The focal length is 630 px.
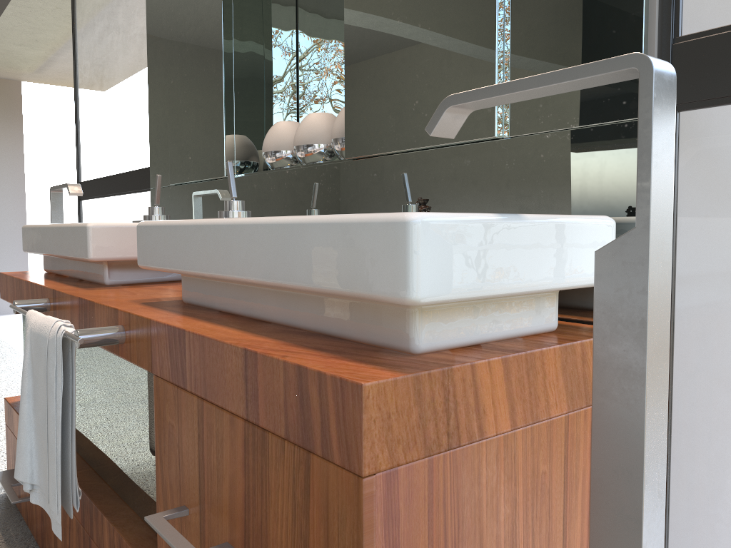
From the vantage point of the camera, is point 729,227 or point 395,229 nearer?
point 395,229

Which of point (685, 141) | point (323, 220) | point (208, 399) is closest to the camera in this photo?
point (323, 220)

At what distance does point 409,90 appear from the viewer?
1.14 metres

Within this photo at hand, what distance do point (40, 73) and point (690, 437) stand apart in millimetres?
6350

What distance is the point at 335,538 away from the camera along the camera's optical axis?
0.59 metres

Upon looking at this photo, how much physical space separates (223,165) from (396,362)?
123cm

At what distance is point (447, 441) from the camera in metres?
0.61

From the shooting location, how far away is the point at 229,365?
75cm

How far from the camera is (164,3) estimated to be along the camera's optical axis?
2049 mm

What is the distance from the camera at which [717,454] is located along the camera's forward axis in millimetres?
4483

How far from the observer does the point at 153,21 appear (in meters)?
2.13

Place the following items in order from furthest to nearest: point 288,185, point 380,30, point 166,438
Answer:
point 288,185, point 380,30, point 166,438

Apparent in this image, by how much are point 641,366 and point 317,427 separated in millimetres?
296

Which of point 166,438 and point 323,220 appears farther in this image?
point 166,438

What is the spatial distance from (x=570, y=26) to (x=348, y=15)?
520mm

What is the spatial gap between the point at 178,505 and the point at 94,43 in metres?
7.97

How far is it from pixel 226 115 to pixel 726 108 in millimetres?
4152

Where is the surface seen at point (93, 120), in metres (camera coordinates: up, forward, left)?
(1.13, 4.83, 2.07)

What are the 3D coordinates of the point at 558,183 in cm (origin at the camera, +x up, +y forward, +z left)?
(12, 92, -28)

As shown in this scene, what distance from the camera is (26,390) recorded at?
1.20m

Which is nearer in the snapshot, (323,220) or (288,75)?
(323,220)

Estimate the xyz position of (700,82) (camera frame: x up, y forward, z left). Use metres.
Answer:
(0.23, 0.78, -0.41)

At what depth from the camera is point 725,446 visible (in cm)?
448
